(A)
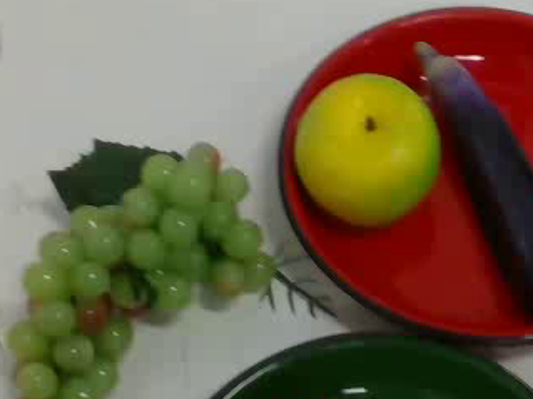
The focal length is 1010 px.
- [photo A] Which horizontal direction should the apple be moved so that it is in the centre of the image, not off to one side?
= left
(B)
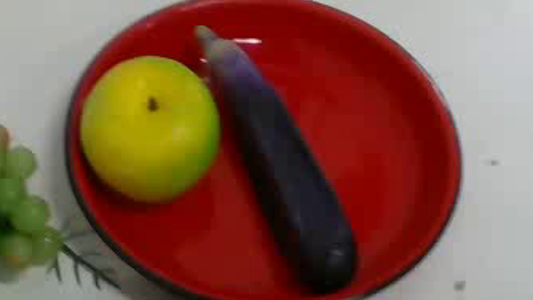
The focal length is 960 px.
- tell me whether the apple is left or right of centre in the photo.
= left
